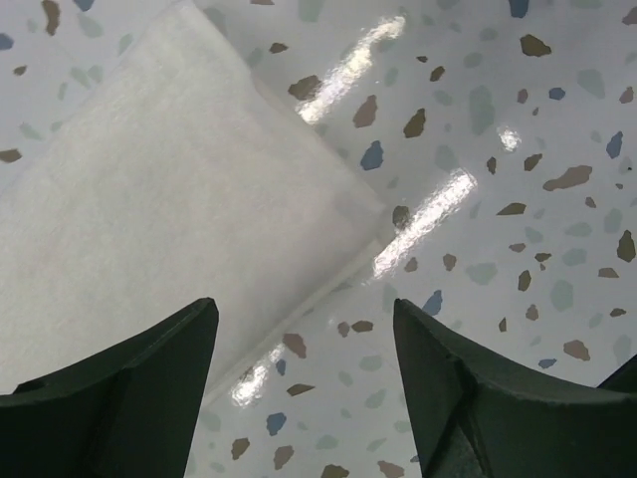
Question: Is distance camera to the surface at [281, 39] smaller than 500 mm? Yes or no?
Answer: Yes.

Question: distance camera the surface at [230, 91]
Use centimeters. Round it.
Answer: Around 23 cm.

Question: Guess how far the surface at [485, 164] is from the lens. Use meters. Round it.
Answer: 0.24 m or so.

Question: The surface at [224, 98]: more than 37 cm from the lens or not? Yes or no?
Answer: No.

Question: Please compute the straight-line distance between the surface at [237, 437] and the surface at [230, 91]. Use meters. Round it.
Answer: Just about 0.23 m.

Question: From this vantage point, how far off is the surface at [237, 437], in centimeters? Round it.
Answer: That's 27 cm.

